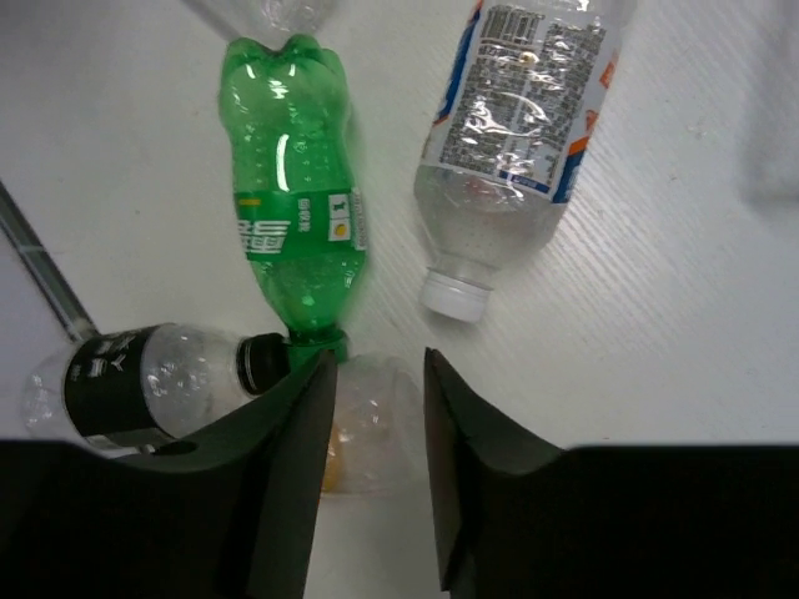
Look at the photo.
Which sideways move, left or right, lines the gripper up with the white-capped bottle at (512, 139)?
right
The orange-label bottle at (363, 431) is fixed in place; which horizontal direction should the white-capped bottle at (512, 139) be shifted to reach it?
left
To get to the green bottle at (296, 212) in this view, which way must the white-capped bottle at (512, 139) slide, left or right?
left
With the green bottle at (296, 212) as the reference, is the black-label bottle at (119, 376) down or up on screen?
down
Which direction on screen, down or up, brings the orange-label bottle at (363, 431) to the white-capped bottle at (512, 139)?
up
